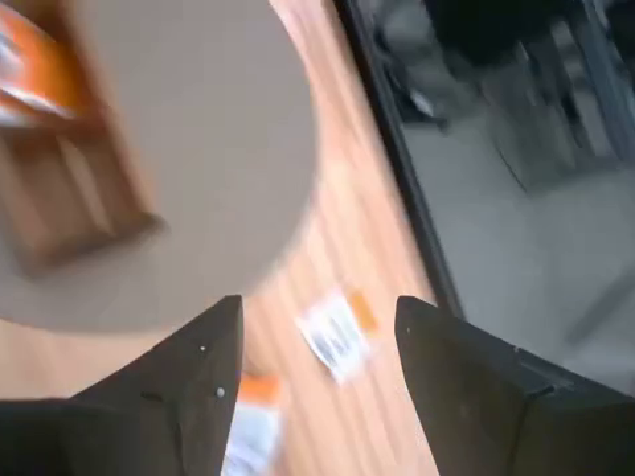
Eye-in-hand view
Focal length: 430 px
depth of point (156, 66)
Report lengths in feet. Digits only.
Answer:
1.1
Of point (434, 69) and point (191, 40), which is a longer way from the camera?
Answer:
point (434, 69)
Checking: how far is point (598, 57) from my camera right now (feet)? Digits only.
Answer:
7.4
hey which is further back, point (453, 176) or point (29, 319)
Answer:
point (453, 176)
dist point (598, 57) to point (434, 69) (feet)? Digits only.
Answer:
4.6
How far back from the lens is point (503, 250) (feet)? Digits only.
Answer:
7.6
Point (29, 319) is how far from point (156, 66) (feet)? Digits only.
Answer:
0.7
